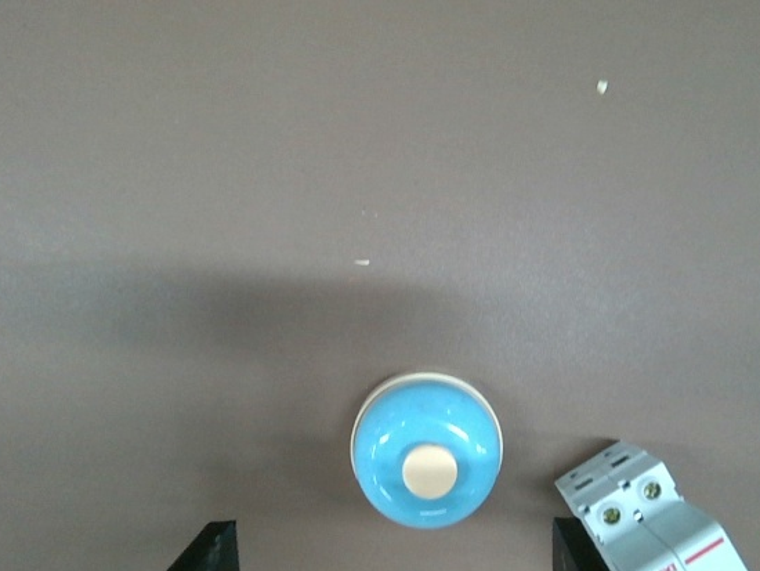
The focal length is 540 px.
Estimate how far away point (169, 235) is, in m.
0.224
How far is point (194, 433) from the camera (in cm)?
22.8
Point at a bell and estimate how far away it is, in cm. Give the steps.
Location: (427, 450)
Edges: (351, 450), (502, 450)
Size in the image = 502 - 351 = 151 px
True size ~ 5.9 cm
Distance = focal length * true size / size in the image = 540 * 5.9 / 151 = 21.1 cm
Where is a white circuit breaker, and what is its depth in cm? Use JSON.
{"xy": [661, 531], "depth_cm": 18.4}
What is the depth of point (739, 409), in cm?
23.6
